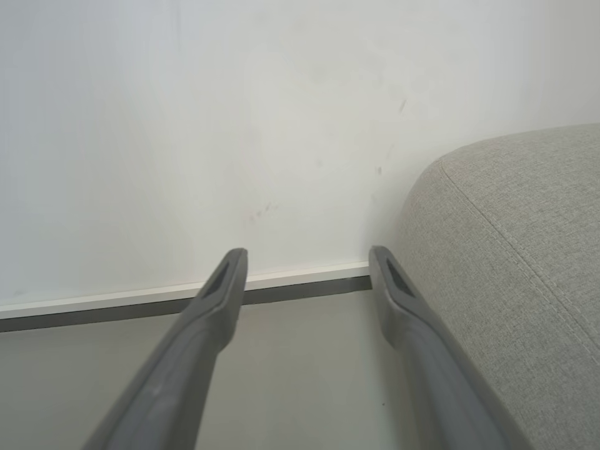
3D dist the point at <37, 296> to the point at <387, 196>: 25.6 inches.
the point at <482, 92> camera range: 15.1 inches.
the point at <27, 430> depth value: 17.4 inches.
camera range to the point at <78, 17>: 13.9 inches.
camera-to-point at <256, 20> distance: 13.9 inches.
the point at <66, 410> depth: 18.2 inches.
distance the point at <78, 17> to the point at <27, 430>: 22.3 inches.
the point at <387, 196> depth estimate: 18.2 inches.
